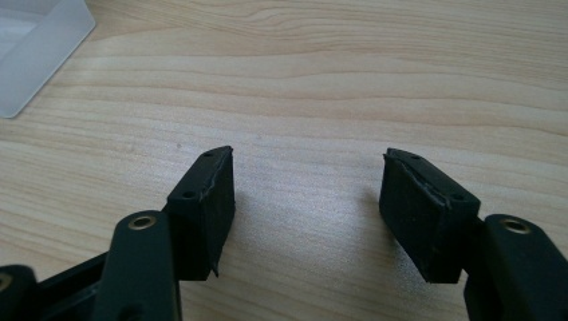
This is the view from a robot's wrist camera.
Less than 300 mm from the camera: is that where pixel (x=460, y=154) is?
Yep.

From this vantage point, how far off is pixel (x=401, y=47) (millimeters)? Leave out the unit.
151

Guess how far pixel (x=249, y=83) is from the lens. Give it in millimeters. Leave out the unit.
138

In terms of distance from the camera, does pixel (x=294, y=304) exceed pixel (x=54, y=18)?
Nope.

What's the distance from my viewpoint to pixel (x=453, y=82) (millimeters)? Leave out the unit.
140

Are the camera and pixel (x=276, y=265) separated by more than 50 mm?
Yep.

